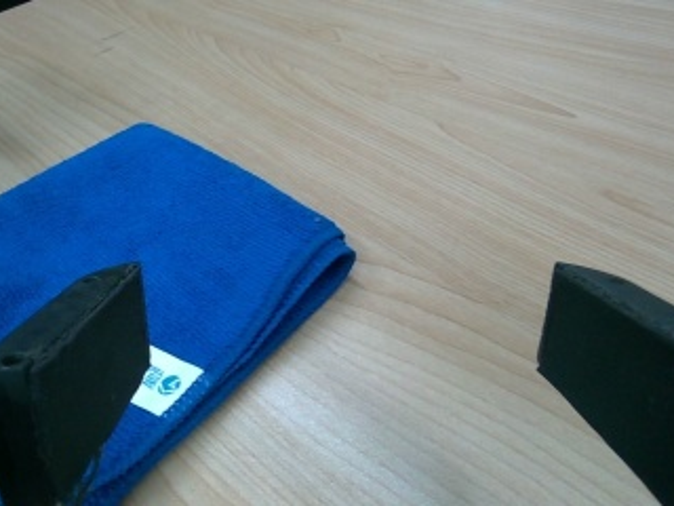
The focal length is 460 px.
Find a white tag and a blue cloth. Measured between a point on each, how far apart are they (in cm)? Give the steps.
White tag: pixel (169, 374), depth ≈ 15.8 cm
Blue cloth: pixel (146, 201), depth ≈ 21.3 cm
Difference in the image plane ≈ 7.1 cm
Depth difference = 21.3 − 15.8 = 5.5 cm
Distance = √(difference in the image plane² + depth difference²) = √(7.1² + 5.5²) = 9.0 cm
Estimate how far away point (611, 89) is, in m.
0.27
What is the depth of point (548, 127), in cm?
25.2
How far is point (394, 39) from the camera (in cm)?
33.4
